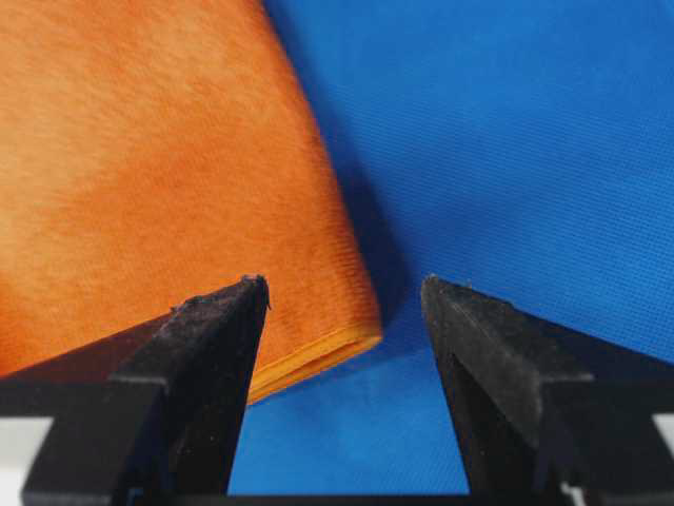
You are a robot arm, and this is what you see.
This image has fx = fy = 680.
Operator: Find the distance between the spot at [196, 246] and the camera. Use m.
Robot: 0.233 m
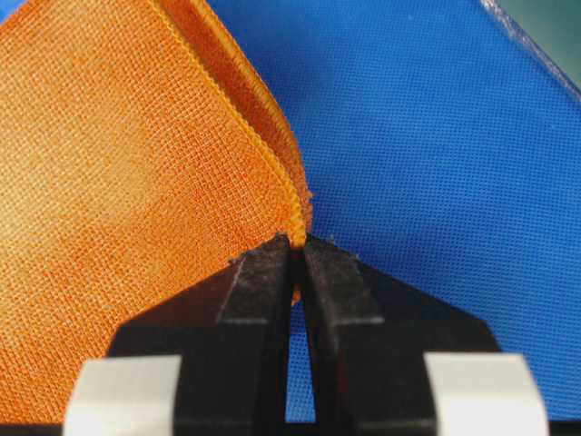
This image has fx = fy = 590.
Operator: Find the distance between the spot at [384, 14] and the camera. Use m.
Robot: 0.238 m
